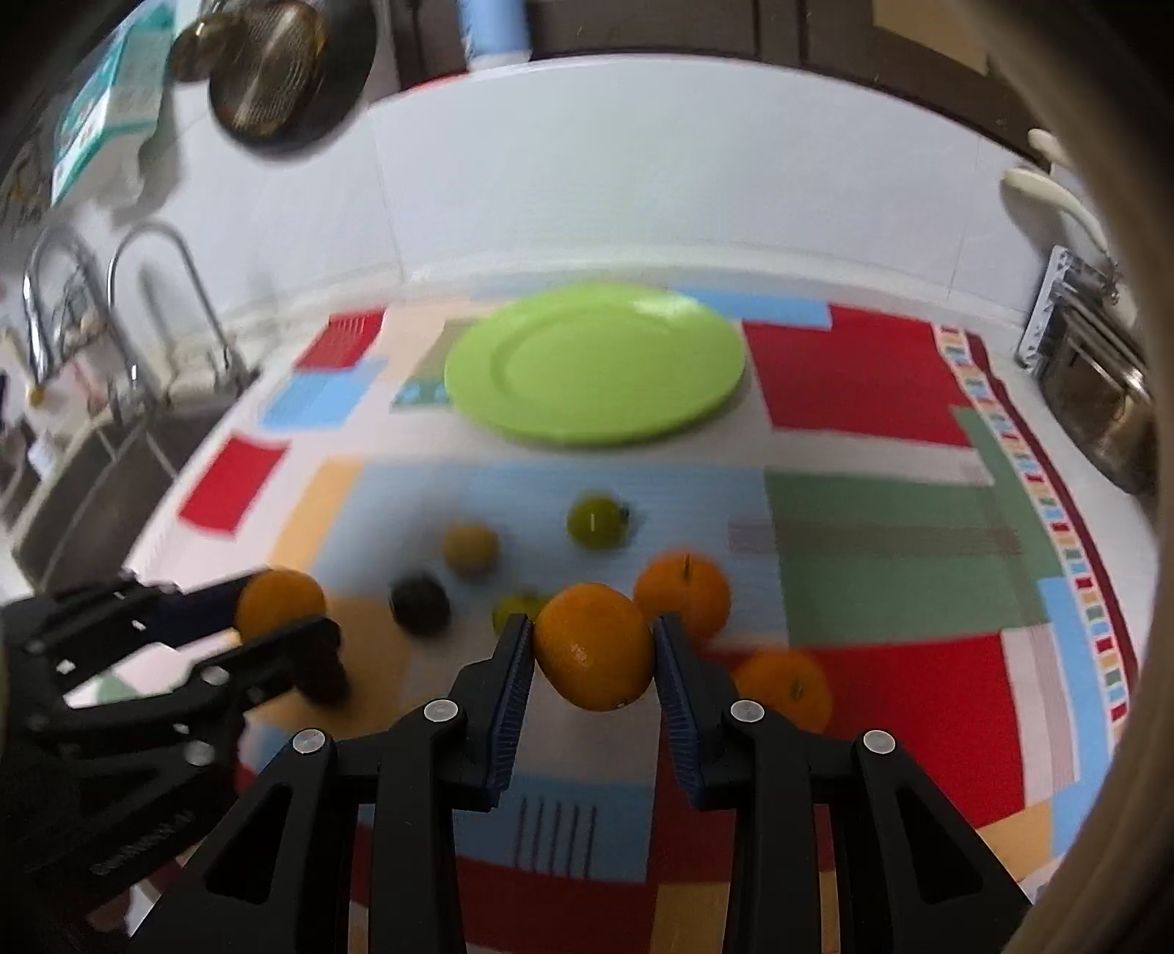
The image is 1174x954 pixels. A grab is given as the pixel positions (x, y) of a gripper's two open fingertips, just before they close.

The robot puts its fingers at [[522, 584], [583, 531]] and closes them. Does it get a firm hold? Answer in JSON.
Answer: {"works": false, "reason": "finger_hits_object"}

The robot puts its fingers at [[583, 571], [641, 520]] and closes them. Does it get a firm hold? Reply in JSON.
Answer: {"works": true}

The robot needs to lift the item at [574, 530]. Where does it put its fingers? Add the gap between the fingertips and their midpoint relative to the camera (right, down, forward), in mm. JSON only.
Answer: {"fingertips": [[569, 578], [621, 495]], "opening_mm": 55, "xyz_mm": [1, 14, 218]}

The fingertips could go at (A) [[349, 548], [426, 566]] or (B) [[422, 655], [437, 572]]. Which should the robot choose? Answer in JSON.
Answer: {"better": "B", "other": "misses"}

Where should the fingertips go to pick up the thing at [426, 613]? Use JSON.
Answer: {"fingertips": [[366, 611], [496, 609]]}

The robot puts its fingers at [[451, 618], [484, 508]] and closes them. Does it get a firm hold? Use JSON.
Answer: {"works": false, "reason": "blocked"}

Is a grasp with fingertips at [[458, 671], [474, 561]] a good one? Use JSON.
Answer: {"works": false, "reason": "finger_hits_object"}

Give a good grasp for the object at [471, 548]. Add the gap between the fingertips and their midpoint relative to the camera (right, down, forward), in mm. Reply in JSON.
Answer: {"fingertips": [[426, 540], [528, 576]], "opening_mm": 61, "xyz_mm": [-58, 26, 214]}

